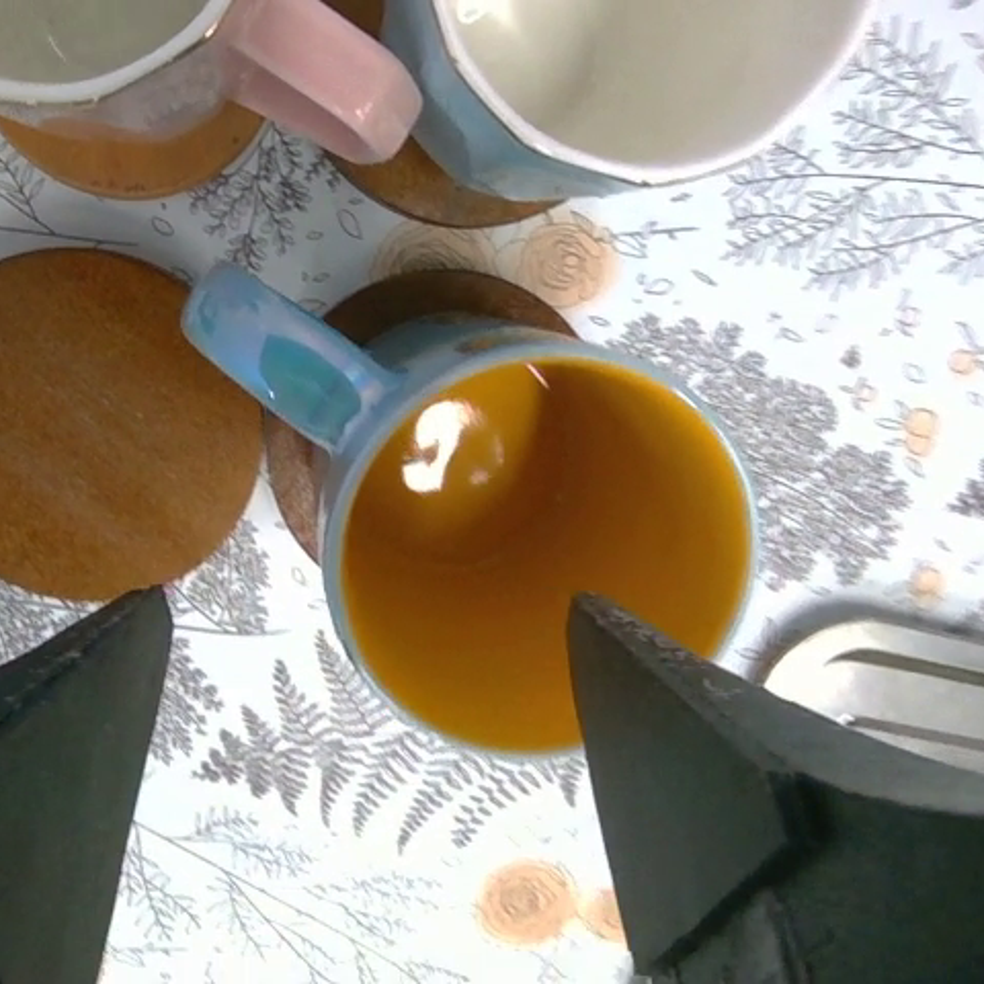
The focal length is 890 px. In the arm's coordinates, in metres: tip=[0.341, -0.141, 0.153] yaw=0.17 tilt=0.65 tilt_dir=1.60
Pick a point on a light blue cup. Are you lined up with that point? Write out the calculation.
Light blue cup: at (345, 390)
Spot straight below the gripper: (355, 579)
Offset right in the image ≈ -0.001 m
Offset up in the image ≈ 0.035 m
Image right, in the arm's axes = (cos(yaw), sin(yaw)) = (cos(0.17), sin(0.17)) = (0.986, 0.169)
Image up, in the arm's axes = (-sin(yaw), cos(yaw)) = (-0.169, 0.986)
Move = offset right × image right + offset up × image up = -0.001 × (0.986, 0.169) + 0.035 × (-0.169, 0.986) = (-0.007, 0.034) m
New position = tip + move = (0.341, -0.141) + (-0.007, 0.034) = (0.334, -0.107) m
Length of the move = √((-0.007)² + 0.034²) = 0.035 m
Lined up (within 0.02 m)? 0.035 ≥ 0.02, so no
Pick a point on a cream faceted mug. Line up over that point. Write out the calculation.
Cream faceted mug: at (183, 42)
Spot straight below the gripper: (355, 579)
Offset right in the image ≈ -0.028 m
Offset up in the image ≈ 0.093 m
Image right, in the arm's axes = (cos(yaw), sin(yaw)) = (cos(0.17), sin(0.17)) = (0.986, 0.169)
Image up, in the arm's axes = (-sin(yaw), cos(yaw)) = (-0.169, 0.986)
Move = offset right × image right + offset up × image up = -0.028 × (0.986, 0.169) + 0.093 × (-0.169, 0.986) = (-0.043, 0.087) m
New position = tip + move = (0.341, -0.141) + (-0.043, 0.087) = (0.298, -0.054) m
Length of the move = √((-0.043)² + 0.087²) = 0.097 m
Lined up to begin with (within 0.02 m)? 0.097 ≥ 0.02, so no
